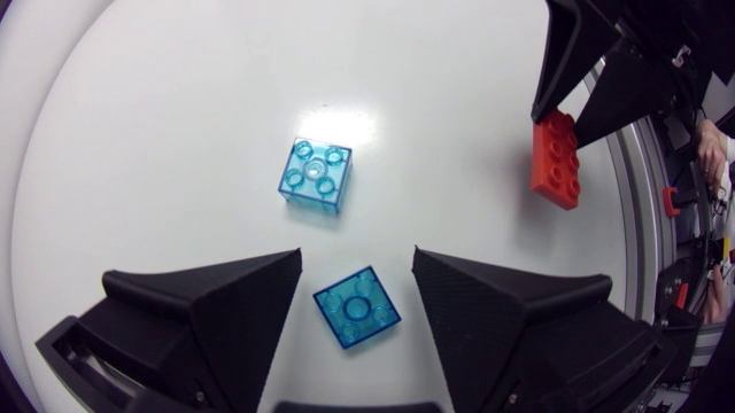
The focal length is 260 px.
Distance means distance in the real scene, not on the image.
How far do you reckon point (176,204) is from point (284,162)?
I'd say 8.0 centimeters.

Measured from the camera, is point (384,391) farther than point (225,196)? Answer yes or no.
No.

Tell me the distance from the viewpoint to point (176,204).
The camera is 14.2 centimeters from point (176,204).

